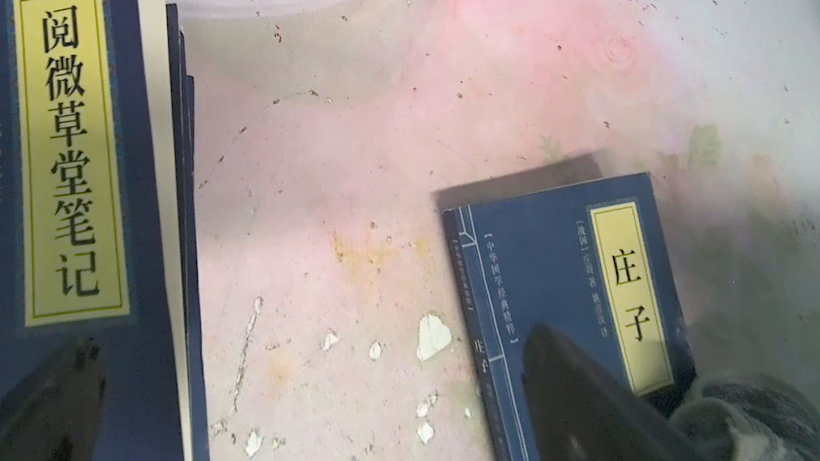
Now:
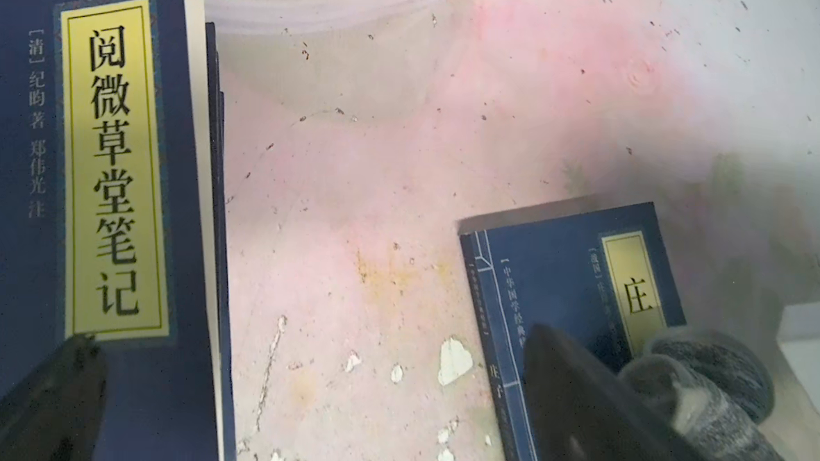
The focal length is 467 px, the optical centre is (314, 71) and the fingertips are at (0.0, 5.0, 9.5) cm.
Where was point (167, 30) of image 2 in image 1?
[120, 9]
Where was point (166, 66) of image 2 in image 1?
[119, 45]
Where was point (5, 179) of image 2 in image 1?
out of view
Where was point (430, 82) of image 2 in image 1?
[405, 62]
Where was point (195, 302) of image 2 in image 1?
[155, 280]
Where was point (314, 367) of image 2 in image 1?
[291, 347]
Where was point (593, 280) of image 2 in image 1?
[579, 253]
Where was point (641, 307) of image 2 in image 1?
[629, 278]
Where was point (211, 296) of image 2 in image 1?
[173, 274]
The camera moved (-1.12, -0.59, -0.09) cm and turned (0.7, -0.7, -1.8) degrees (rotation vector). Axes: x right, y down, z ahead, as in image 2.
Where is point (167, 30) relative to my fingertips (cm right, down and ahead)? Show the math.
Match in image 1: (120, 9)
Lens distortion: small
Corrected for the turn = (120, 9) rotated by (-0.7, 0.7, 1.8) degrees = (129, 9)
Disparity in x = 129 − 167 = -38 px
Pixels from centre = 129 − 314 = -185 px
Depth = (focal length × move right − pixels from centre × move ahead) / disparity = (467 × (-1.12) − (-185) × (-0.09)) / (-38) = (-523.04 − 16.65) / (-38) = -539.69 / (-38) = 14.2 cm
Right of the camera = (x − centre x) × depth / focal length = (167 − 314) × 14.2 / 467 = -4.5 cm
Down from the camera = (y − centre y) × depth / focal length = (30 − 71) × 14.2 / 467 = -1.2 cm
Offset = (right, down, depth) − fingertips = (-4.5, -1.2, 14.2) − (0.0, 5.0, 9.5) = (-4.5, -6.2, 4.7) cm
Between the fingers? no
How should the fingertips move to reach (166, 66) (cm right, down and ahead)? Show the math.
Match in image 1: (119, 45)
Lens distortion: small
Corrected for the turn = (119, 45) rotated by (-0.7, 0.7, 1.8) degrees = (127, 45)
Disparity in x = 127 − 166 = -39 px
Pixels from centre = 127 − 314 = -187 px
Depth = (focal length × move right − pixels from centre × move ahead) / disparity = (467 × (-1.12) − (-187) × (-0.09)) / (-39) = (-523.04 − 16.83) / (-39) = -539.87 / (-39) = 13.8 cm
Right of the camera = (x − centre x) × depth / focal length = (166 − 314) × 13.8 / 467 = -4.4 cm
Down from the camera = (y − centre y) × depth / focal length = (66 − 71) × 13.8 / 467 = -0.1 cm
Offset = (right, down, depth) − fingertips = (-4.4, -0.1, 13.8) − (0.0, 5.0, 9.5) = (-4.4, -5.1, 4.3) cm
Between the fingers? no
